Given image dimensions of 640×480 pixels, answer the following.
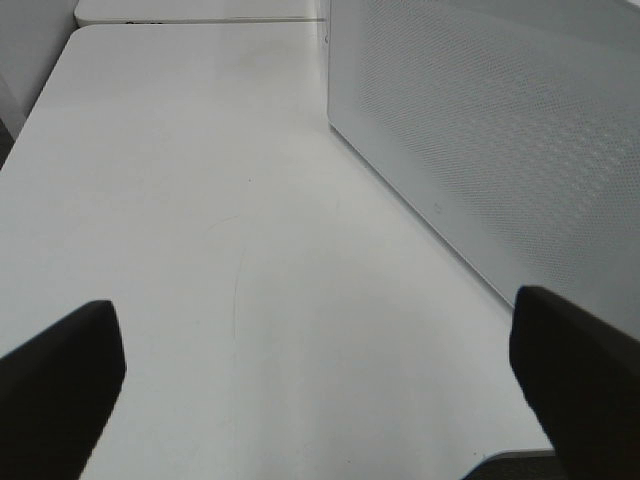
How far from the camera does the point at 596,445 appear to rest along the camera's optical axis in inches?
3.58

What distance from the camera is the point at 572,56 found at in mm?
267

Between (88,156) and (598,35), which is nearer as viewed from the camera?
(598,35)

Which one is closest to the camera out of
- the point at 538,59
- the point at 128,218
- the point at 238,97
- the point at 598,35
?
the point at 598,35

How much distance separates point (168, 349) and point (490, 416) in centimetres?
24.3

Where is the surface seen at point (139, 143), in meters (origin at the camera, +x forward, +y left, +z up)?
(0.542, 0.195, 0.082)

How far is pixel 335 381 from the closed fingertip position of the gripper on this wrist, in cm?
26.3

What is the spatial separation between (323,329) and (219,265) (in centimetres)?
11.1

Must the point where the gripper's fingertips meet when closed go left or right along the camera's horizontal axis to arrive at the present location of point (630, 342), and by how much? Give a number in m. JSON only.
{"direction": "right", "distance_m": 0.057}

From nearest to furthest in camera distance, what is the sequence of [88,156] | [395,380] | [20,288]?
[395,380], [20,288], [88,156]

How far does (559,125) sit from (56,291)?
401 millimetres

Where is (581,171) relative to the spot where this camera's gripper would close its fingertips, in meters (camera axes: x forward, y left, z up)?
(0.170, -0.154, 0.059)

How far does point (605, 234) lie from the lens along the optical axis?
0.964 ft

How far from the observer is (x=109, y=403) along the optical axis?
0.115m

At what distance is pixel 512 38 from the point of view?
29.6cm

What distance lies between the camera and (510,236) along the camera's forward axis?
14.49 inches

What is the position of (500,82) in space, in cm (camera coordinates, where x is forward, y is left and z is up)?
(31.8, -11.6, 8.7)

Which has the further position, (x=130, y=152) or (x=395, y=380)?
(x=130, y=152)

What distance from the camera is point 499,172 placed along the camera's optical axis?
1.149ft

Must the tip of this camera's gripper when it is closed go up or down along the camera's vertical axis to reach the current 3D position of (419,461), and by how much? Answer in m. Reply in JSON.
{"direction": "down", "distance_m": 0.131}

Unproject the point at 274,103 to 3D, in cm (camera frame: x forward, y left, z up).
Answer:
(58.5, 5.2, 13.6)

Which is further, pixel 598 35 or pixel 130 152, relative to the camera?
pixel 130 152

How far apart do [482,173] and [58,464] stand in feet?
1.083

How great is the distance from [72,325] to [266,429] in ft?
0.900

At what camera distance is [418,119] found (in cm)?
40.7

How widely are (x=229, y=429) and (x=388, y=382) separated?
4.66 inches

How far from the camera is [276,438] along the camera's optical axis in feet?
1.122
